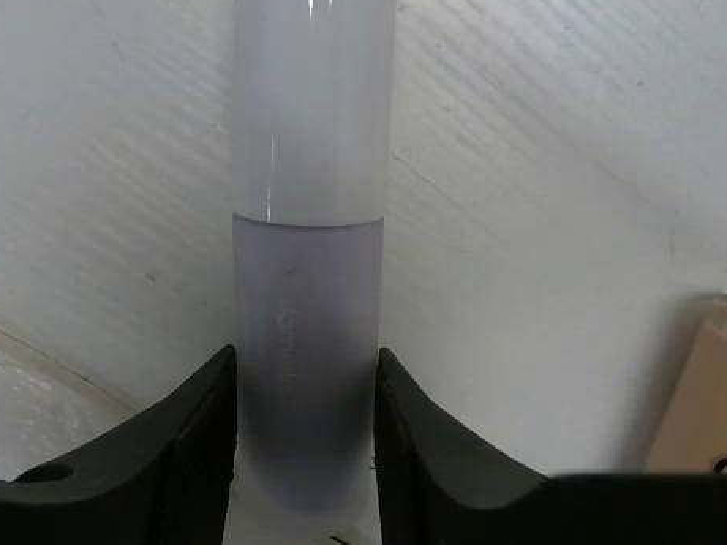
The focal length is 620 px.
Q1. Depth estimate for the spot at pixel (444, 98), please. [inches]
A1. 5.3 in

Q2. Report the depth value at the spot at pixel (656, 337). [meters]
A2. 0.153 m

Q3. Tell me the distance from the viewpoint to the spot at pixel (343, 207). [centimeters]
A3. 12.3 cm

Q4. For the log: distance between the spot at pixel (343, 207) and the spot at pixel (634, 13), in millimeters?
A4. 73 mm

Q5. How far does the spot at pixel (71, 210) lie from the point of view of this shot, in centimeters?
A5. 14.0 cm

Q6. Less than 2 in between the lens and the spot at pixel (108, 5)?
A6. No

